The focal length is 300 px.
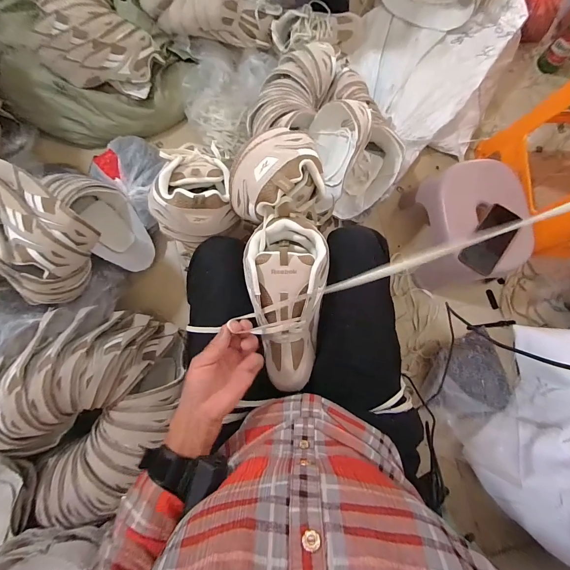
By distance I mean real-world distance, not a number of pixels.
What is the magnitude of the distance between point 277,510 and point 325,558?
0.04 m

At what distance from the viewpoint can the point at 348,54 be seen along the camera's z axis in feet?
2.93

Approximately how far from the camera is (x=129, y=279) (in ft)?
2.91

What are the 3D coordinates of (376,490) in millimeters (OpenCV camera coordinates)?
(77, 171, 258)

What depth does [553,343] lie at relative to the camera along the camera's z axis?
2.427ft

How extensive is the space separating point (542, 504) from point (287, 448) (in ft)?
2.23

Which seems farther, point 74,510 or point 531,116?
point 531,116

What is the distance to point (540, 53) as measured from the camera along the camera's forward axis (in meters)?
0.95

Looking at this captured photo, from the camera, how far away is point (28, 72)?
0.91 metres

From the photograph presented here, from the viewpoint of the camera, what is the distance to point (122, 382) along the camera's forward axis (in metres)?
0.67

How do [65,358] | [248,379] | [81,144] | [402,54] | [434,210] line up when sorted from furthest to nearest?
1. [81,144]
2. [402,54]
3. [434,210]
4. [65,358]
5. [248,379]

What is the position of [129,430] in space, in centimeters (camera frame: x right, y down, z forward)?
(-32.8, 30.7, 66.3)

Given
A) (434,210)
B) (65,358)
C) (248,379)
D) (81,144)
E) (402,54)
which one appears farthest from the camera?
(81,144)

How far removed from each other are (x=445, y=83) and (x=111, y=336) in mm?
1094

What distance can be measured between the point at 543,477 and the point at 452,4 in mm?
1237

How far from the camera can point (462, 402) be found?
78.8 cm

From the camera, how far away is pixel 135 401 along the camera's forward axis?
67.5cm

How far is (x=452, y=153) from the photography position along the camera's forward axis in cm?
89.4

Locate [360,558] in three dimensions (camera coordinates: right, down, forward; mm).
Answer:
(50, 180, 205)

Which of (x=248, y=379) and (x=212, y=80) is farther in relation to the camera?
(x=212, y=80)

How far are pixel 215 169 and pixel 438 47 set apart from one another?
0.85 m

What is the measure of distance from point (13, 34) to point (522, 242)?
1569mm

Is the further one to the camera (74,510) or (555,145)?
(555,145)
